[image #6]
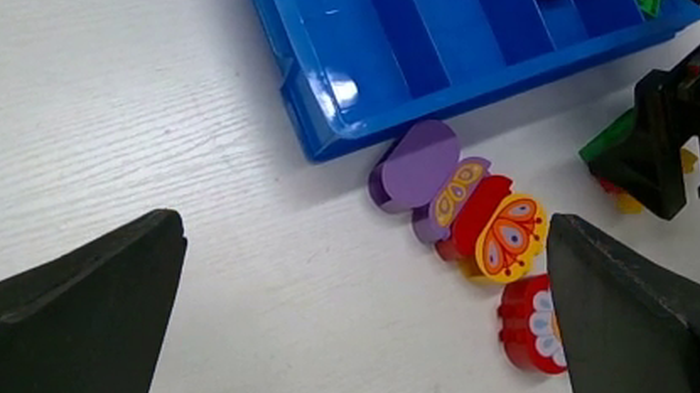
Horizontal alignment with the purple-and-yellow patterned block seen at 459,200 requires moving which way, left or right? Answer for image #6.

Right.

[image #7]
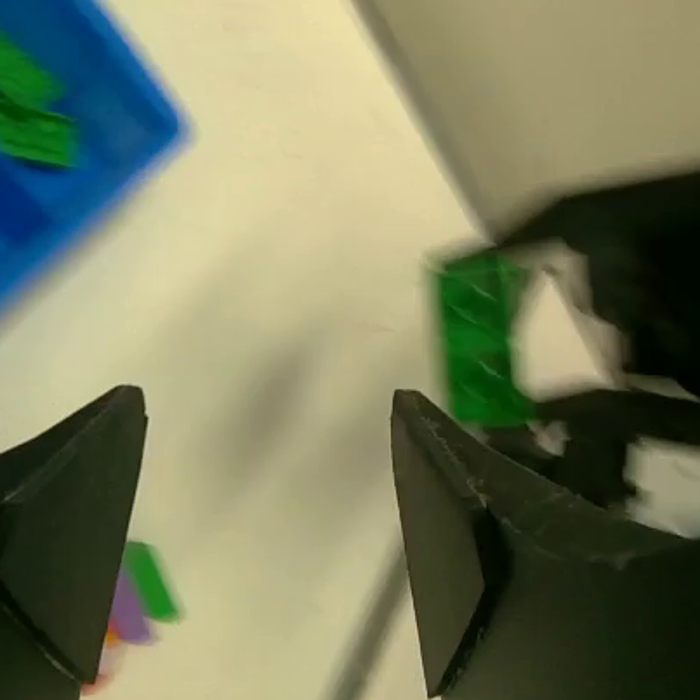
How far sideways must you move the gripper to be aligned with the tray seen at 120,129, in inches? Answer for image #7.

Left 3.8 inches.

